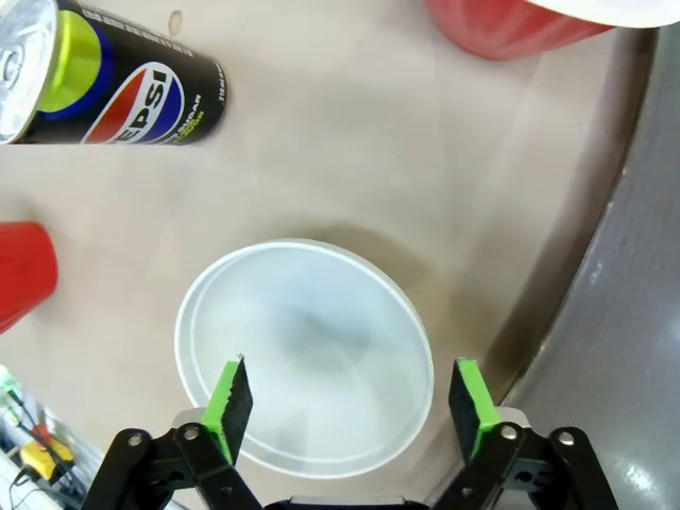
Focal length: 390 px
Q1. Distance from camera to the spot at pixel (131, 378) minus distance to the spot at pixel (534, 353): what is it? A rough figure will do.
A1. ~61 millimeters

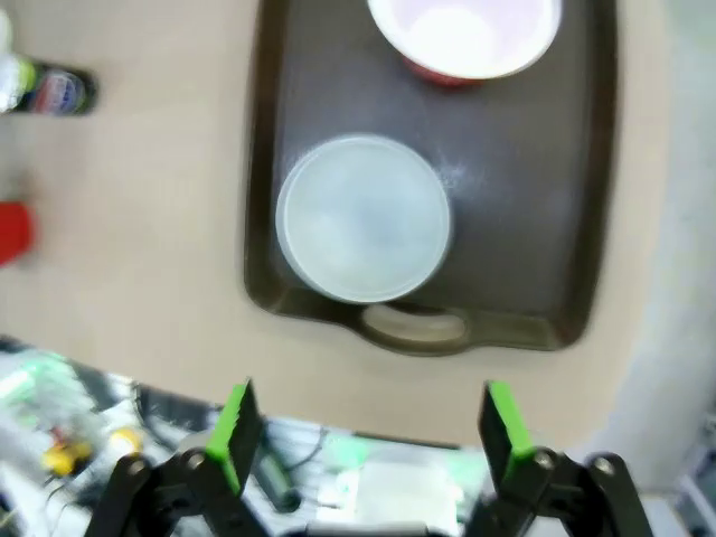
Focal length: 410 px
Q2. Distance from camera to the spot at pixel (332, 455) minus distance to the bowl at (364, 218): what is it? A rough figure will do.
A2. ~244 millimeters

